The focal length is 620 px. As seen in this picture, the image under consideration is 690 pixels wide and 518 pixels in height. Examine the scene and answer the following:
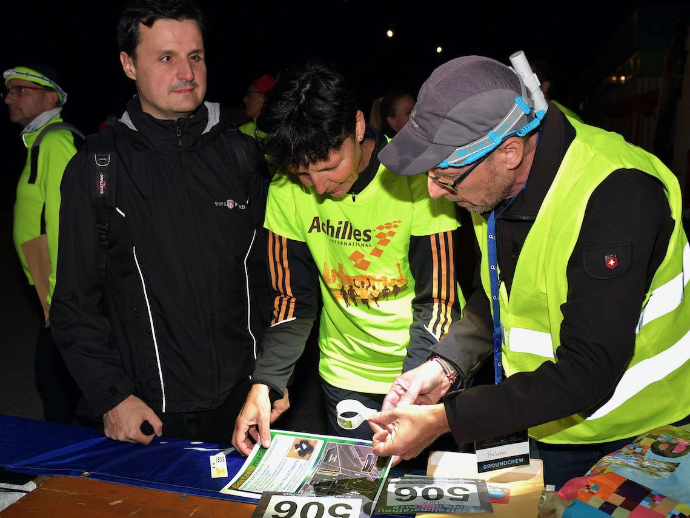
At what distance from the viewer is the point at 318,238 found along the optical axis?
1982mm

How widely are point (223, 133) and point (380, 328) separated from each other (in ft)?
2.84

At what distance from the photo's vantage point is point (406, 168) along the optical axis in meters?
1.43

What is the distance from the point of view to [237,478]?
65.5 inches

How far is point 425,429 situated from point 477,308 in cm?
48

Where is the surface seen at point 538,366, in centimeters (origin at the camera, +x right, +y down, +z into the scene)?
(49, 27, 160)

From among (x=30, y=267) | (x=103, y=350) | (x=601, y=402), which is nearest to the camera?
(x=601, y=402)

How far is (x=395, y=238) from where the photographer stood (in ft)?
6.25

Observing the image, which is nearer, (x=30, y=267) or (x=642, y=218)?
(x=642, y=218)

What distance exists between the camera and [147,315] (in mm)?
2004

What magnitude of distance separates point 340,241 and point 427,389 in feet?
1.74

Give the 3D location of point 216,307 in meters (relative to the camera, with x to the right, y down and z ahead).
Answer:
(-0.42, 0.16, 2.05)

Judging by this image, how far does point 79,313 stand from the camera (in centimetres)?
195

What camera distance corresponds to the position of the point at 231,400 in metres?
2.16

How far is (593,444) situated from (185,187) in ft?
4.70

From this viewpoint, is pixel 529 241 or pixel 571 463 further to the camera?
pixel 571 463

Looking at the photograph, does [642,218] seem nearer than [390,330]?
Yes

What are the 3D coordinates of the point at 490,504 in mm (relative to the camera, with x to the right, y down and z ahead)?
(346, 582, 1481)

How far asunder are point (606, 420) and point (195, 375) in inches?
48.9

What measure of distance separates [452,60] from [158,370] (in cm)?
133

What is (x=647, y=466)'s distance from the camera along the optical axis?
49.8 inches

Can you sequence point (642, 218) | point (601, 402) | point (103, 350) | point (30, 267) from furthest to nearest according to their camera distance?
point (30, 267) > point (103, 350) > point (601, 402) > point (642, 218)

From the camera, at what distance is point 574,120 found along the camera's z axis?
1.60 m
